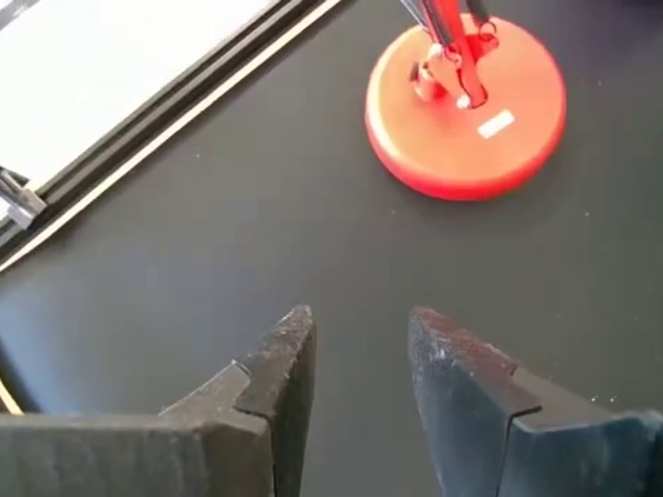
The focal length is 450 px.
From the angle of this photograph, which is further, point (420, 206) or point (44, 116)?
point (44, 116)

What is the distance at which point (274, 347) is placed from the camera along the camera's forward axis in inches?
3.13

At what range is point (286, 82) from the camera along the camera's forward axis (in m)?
0.379

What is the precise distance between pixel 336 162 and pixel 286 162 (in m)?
0.040

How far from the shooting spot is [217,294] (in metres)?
0.344

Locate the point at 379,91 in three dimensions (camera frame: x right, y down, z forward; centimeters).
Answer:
(3.6, -11.9, 34.0)

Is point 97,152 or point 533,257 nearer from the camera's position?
point 533,257

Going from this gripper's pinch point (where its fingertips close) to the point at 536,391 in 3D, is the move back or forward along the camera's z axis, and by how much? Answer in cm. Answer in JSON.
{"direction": "back", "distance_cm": 4.3}

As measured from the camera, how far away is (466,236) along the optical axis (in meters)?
0.338

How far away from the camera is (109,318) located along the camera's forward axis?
34.7cm

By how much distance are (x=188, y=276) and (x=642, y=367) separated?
1.103ft

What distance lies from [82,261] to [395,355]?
0.260m

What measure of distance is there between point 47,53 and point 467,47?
0.362m

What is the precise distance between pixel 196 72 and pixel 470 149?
23.2cm

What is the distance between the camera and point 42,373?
34.1cm

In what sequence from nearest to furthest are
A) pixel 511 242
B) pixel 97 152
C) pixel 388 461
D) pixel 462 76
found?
1. pixel 462 76
2. pixel 388 461
3. pixel 511 242
4. pixel 97 152

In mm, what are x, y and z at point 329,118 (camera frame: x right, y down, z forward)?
(-2, -107, 368)

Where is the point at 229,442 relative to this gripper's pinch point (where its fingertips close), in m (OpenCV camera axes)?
(-0.017, -0.004, -0.073)

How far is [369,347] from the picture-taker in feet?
1.071

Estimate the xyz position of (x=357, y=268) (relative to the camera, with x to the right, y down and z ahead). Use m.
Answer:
(0.019, 0.015, 0.340)

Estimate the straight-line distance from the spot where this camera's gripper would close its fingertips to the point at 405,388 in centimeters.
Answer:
22.8

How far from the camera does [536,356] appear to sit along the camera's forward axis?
0.316m

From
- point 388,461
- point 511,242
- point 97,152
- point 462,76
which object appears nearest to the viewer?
point 462,76

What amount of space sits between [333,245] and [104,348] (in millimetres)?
195

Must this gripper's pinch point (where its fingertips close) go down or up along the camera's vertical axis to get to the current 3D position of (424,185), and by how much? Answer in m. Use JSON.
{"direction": "up", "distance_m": 0.067}

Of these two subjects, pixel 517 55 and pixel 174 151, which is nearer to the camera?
pixel 517 55

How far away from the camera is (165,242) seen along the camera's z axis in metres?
0.357
